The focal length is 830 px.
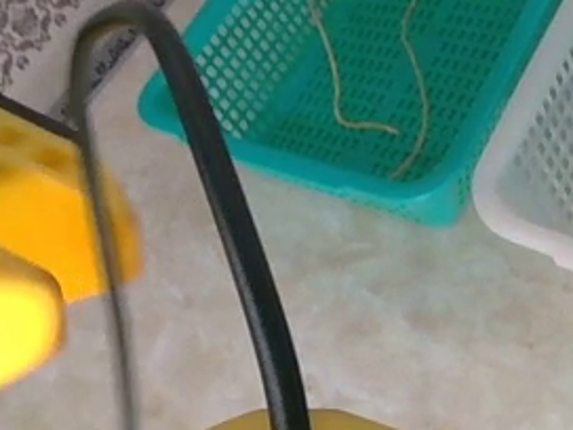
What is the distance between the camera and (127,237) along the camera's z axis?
0.174m

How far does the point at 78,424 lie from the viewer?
613 mm

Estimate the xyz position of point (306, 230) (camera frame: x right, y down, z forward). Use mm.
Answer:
(15, 11, 625)

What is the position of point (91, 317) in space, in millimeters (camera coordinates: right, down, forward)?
(-154, 80, 662)

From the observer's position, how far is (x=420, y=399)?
0.524 meters

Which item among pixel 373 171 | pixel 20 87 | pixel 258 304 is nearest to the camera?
pixel 258 304

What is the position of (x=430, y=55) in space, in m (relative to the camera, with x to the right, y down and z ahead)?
(0.115, -0.127, 0.656)

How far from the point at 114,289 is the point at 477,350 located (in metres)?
0.387

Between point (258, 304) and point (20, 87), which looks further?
point (20, 87)

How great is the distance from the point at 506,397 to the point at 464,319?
0.189 feet

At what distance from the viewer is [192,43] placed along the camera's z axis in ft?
2.068

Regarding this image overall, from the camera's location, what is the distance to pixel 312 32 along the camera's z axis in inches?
28.05

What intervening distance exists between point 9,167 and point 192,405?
17.03 inches

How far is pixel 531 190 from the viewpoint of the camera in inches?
19.44

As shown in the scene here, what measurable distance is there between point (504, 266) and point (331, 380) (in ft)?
0.443

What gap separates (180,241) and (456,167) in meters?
0.271

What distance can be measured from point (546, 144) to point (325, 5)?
0.288 metres

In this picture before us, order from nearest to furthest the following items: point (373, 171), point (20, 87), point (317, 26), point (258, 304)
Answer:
point (258, 304), point (373, 171), point (317, 26), point (20, 87)

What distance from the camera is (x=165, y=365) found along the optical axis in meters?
0.611

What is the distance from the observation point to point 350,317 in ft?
1.880

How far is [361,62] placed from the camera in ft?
2.231
